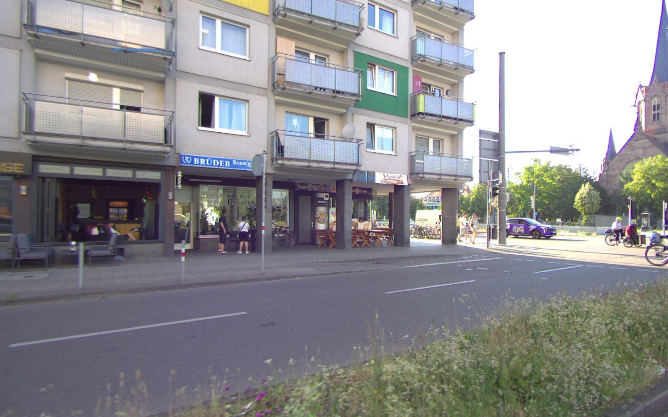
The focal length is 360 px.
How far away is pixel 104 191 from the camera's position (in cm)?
1702

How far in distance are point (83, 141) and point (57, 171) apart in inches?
57.7

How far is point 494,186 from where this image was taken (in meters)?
18.6

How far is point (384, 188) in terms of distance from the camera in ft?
75.9

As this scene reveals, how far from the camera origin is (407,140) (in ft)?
59.2

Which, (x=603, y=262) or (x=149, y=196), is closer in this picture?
(x=603, y=262)

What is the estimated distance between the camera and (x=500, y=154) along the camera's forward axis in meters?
22.1

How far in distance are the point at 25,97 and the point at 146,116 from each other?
3207mm

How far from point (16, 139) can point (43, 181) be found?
1.27 meters

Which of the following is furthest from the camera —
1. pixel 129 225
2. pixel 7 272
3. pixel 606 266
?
pixel 129 225

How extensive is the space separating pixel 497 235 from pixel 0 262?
22962 millimetres

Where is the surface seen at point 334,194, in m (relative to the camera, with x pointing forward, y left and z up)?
(16.66, -0.01, 0.64)

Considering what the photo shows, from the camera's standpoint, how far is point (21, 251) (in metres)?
9.43

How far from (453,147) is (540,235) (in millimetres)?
13057

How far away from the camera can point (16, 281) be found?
7.87 meters

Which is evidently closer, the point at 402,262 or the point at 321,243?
the point at 402,262

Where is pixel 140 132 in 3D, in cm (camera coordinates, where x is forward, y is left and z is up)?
(1105, 591, 224)

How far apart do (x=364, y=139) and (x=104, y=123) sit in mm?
10388

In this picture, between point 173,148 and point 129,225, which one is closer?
point 173,148

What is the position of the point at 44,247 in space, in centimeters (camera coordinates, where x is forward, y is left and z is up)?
(994, 797, -103)

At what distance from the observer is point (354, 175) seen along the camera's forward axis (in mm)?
16296

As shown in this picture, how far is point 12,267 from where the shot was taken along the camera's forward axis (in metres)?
9.52

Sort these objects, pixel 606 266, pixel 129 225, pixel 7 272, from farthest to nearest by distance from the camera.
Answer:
pixel 129 225 → pixel 606 266 → pixel 7 272
